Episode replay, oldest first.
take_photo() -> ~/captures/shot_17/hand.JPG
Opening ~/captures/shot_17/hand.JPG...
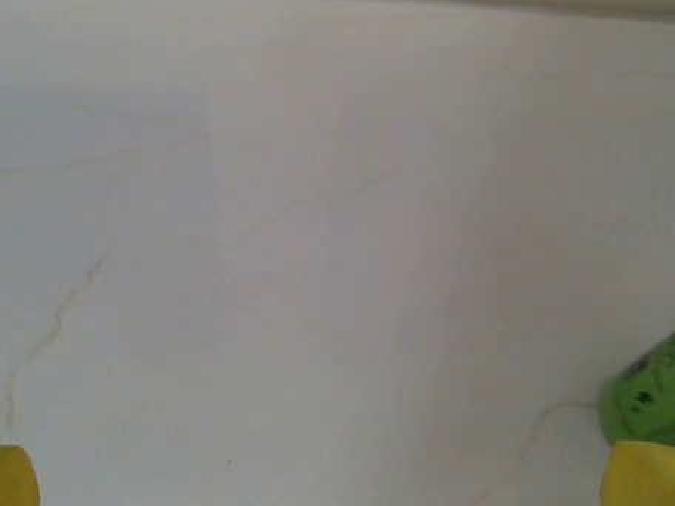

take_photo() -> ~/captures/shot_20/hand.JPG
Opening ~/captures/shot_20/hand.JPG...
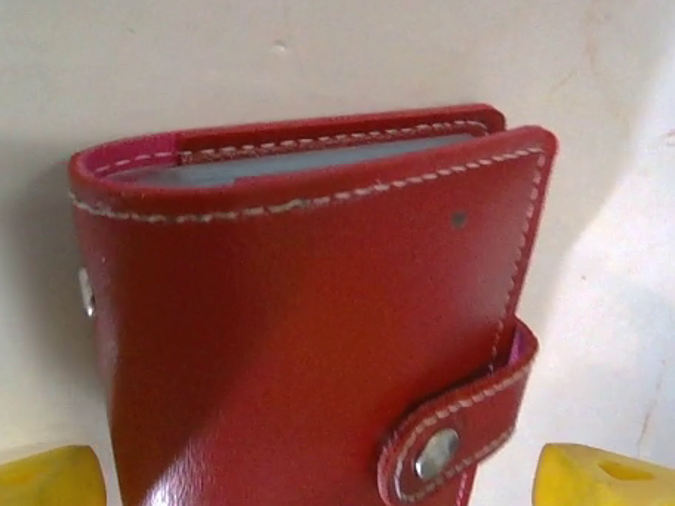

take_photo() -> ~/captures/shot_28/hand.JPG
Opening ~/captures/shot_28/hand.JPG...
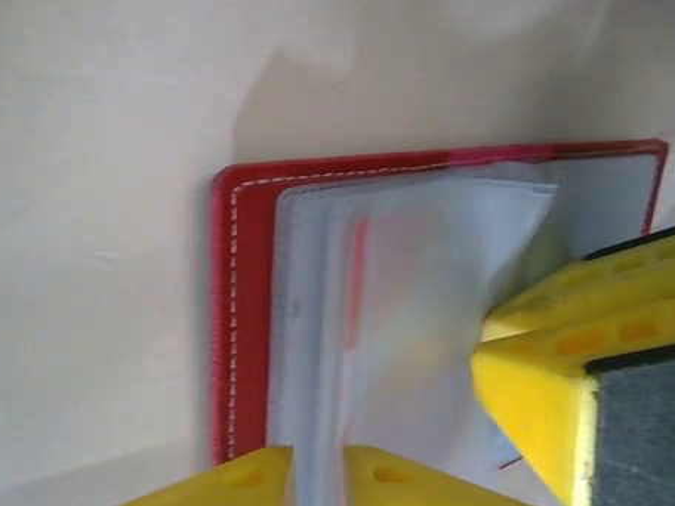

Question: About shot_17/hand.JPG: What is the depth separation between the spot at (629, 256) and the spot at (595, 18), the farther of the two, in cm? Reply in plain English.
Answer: Depth-wise, the spot at (595, 18) exceeds the spot at (629, 256) by 12.8 centimetres.

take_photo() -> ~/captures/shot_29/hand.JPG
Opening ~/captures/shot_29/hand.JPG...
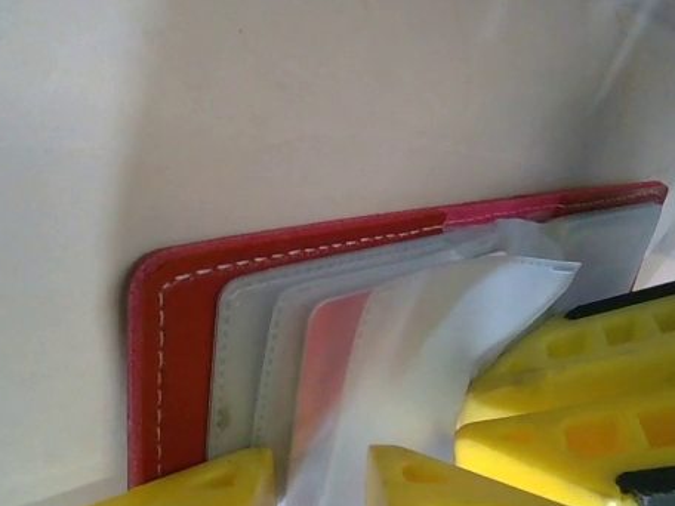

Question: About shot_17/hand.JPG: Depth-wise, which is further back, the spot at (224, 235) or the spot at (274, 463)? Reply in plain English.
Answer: Between the spot at (224, 235) and the spot at (274, 463), the one lying at greater depth is the spot at (224, 235).

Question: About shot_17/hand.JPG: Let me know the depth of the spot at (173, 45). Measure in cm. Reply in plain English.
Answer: The distance from the camera to the spot at (173, 45) comes out to 36.5 centimetres.

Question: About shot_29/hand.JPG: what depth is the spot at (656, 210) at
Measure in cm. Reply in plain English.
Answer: The camera sees the spot at (656, 210) at a depth of 17.9 centimetres.

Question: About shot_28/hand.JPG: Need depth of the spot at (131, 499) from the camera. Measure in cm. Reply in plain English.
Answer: Measured from the camera, the spot at (131, 499) is 11.2 centimetres away.

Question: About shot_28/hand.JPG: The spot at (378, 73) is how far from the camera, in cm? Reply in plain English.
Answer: The spot at (378, 73) has a depth from the camera of 11.8 centimetres.

